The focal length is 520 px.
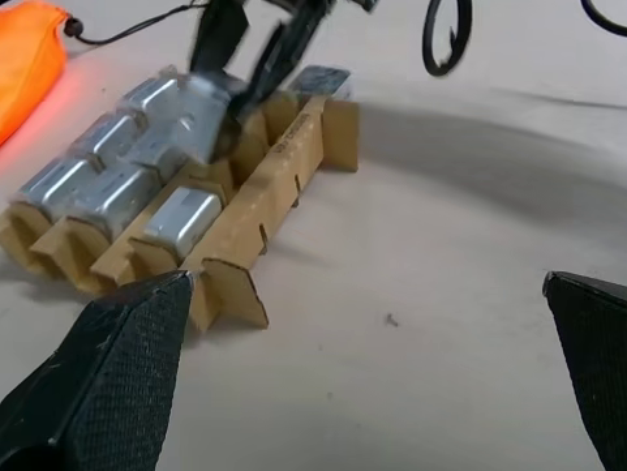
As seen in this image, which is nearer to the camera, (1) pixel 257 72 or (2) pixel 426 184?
(1) pixel 257 72

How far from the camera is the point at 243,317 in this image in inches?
10.51

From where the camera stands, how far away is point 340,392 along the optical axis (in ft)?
0.765

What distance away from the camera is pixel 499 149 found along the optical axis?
34.3 centimetres

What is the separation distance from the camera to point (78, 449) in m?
0.058

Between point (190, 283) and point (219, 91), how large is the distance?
16.4cm

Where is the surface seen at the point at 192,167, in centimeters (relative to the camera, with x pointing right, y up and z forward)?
(-7.0, 3.9, 30.3)

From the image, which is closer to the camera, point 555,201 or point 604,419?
point 604,419

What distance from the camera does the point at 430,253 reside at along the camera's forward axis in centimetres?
28.6

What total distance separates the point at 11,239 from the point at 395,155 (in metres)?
0.239

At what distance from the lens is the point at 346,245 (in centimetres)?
29.8

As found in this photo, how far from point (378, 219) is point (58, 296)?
19.2 cm

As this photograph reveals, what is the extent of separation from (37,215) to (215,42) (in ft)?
0.449

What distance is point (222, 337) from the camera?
26.4cm

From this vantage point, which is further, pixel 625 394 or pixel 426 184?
pixel 426 184

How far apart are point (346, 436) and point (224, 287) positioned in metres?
0.089

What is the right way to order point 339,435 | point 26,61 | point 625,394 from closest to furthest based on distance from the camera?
1. point 625,394
2. point 339,435
3. point 26,61

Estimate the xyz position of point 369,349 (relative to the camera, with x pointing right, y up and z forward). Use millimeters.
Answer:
(27, -55, 248)

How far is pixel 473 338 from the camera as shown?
0.801 ft

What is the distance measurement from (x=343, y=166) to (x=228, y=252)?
0.120 metres

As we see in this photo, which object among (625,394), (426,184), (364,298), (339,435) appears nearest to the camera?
(625,394)

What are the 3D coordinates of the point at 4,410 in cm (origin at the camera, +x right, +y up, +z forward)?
(-3.6, -2.1, 6.0)

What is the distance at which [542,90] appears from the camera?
1.268ft
